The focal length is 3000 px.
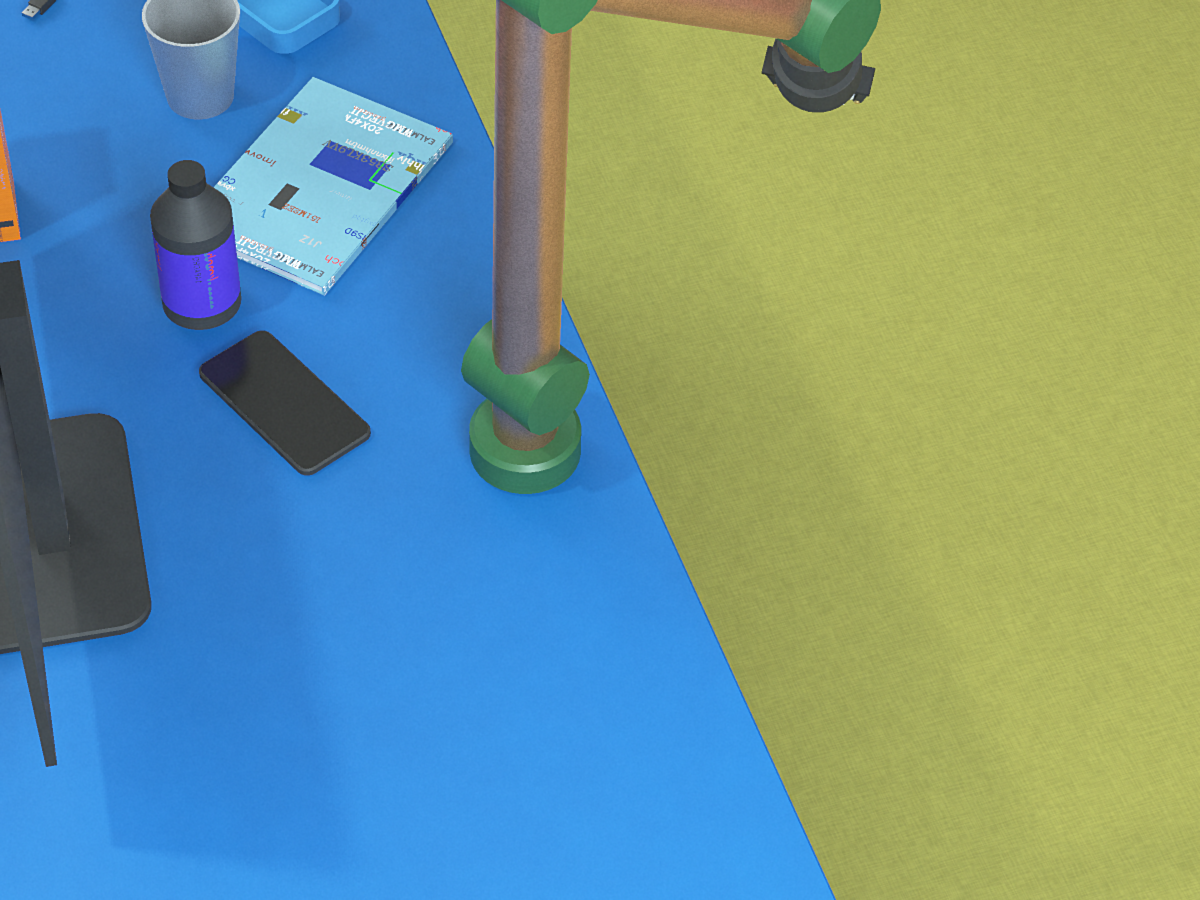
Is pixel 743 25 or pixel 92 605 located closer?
pixel 743 25

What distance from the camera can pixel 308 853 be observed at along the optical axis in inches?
85.32

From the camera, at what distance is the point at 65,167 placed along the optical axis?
102.58 inches

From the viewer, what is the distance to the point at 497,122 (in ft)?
6.952

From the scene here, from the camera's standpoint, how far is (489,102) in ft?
12.932

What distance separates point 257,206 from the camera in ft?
8.417

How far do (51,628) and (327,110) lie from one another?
0.593 meters

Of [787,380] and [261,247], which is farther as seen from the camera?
[787,380]

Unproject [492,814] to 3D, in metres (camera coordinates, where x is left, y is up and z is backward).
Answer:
(0.078, -0.266, -2.191)

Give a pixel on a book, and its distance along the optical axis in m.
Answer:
(325, 182), 2.585 m

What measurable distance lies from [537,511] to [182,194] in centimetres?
37.9

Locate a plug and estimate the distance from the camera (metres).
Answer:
[37, 8], 2.724 metres

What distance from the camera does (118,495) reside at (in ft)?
7.748

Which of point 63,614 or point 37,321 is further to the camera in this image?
point 37,321

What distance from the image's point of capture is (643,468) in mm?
3550

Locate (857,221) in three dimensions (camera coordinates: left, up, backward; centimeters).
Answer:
(-32.7, 29.0, -381.6)

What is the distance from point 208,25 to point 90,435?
1.446 ft

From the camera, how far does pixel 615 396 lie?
362.1 centimetres

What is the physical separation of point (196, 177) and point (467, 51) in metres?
1.649
